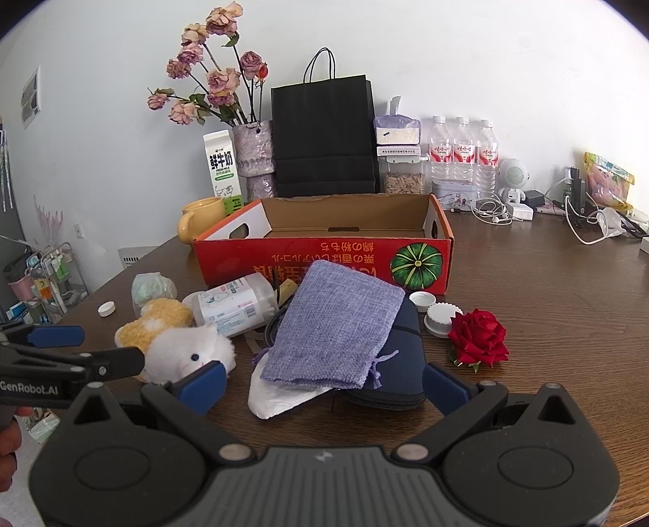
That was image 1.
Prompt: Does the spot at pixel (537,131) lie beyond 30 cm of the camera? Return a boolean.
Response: True

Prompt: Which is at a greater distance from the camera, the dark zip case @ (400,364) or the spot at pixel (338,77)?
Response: The spot at pixel (338,77)

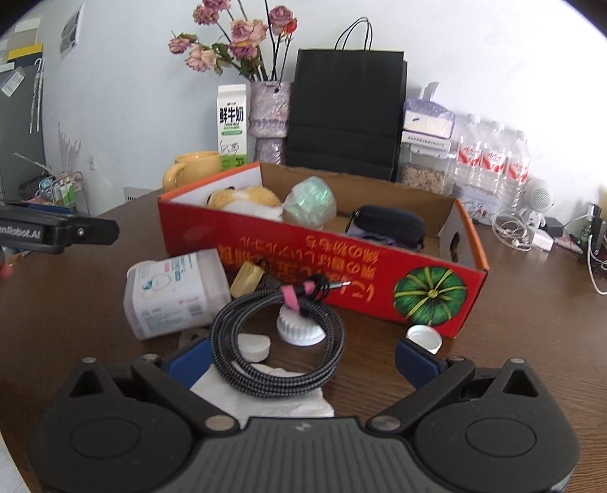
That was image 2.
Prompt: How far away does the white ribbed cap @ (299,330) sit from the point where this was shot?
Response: 20.4 cm

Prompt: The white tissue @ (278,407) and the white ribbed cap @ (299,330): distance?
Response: 6.6 cm

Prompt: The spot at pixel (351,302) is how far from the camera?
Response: 24.0 cm

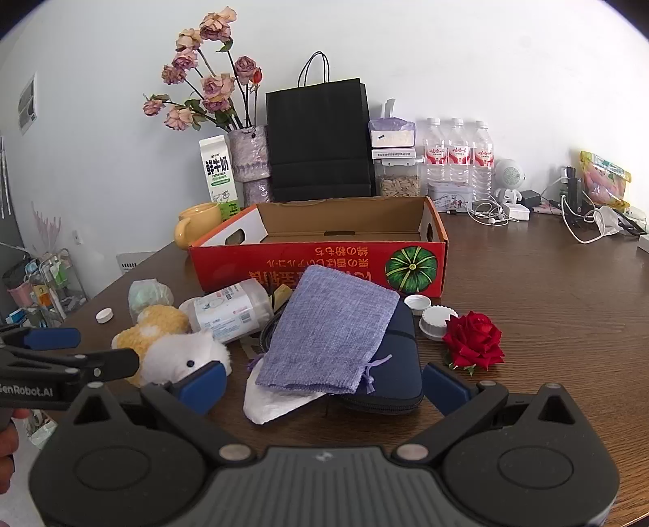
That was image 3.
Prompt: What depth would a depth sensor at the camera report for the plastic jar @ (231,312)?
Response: 28.2 cm

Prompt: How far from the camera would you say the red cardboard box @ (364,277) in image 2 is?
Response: 22.1 cm

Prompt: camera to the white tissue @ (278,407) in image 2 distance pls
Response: 15.1 cm

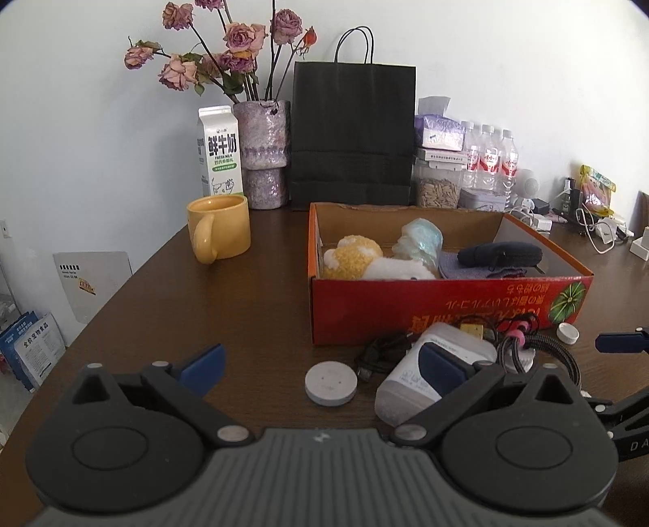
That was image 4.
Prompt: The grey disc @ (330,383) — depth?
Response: 22.1 cm

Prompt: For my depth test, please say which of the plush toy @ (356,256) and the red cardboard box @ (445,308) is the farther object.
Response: The plush toy

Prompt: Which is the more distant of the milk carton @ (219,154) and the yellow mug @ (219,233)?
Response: The milk carton

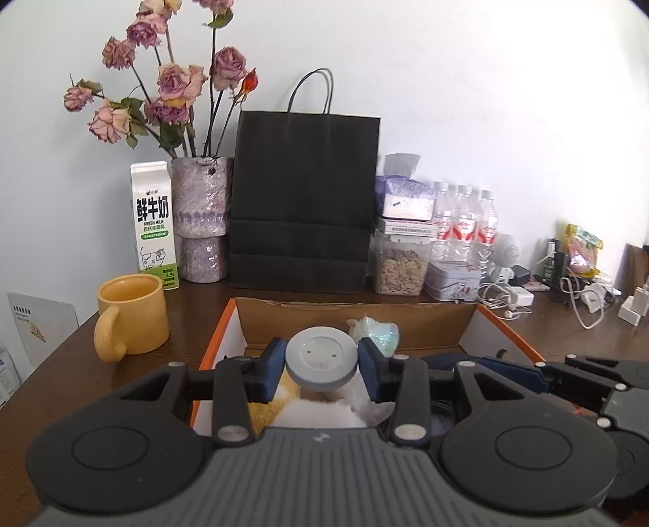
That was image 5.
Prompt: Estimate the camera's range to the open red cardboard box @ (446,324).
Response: 38.5 cm

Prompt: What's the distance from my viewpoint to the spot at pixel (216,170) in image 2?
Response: 49.6 cm

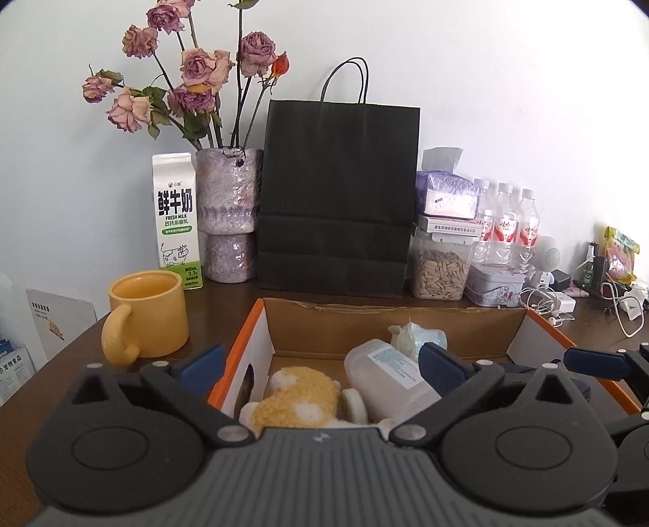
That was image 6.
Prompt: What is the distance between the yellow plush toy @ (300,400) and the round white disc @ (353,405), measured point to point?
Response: 4.3 cm

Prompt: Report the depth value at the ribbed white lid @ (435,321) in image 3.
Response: 27.6 cm

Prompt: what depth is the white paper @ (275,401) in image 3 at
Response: 21.5 cm

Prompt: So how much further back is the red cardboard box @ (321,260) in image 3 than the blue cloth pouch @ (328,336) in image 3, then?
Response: 11.7 cm

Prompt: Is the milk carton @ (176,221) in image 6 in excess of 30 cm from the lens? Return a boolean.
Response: True

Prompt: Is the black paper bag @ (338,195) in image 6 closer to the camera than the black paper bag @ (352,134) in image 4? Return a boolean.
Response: True

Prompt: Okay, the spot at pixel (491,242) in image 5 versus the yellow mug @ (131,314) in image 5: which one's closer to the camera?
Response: The yellow mug @ (131,314) in image 5

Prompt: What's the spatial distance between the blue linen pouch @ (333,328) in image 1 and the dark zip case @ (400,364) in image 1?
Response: 5.8 cm

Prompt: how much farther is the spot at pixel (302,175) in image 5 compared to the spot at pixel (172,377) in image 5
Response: 42.6 cm

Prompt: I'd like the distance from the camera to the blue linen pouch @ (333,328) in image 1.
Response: 22.8 cm

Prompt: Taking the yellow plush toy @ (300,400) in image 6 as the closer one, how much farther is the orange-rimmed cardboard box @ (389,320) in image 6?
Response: 12.9 cm

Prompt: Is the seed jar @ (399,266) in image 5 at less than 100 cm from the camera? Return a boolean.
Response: True

